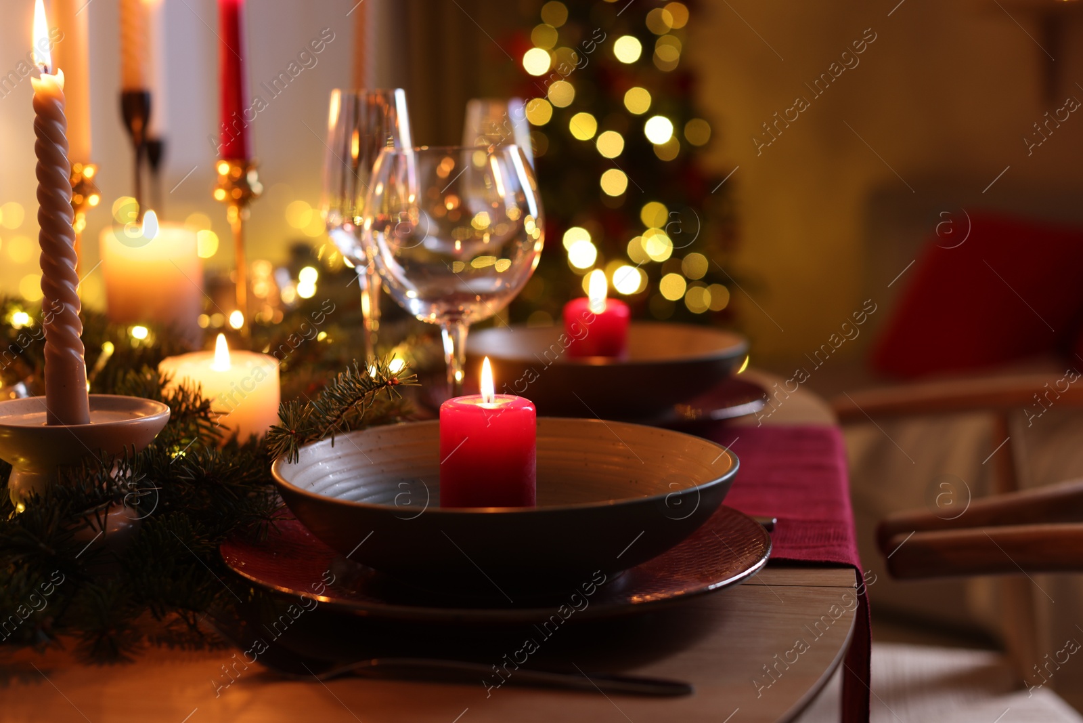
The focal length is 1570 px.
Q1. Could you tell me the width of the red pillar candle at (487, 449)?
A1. About 0.048 m.

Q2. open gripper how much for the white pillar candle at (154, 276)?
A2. About 0.078 m.

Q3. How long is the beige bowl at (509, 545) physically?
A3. About 0.203 m.

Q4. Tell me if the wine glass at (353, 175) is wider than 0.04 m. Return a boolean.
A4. True

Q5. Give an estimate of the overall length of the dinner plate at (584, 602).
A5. About 0.254 m.

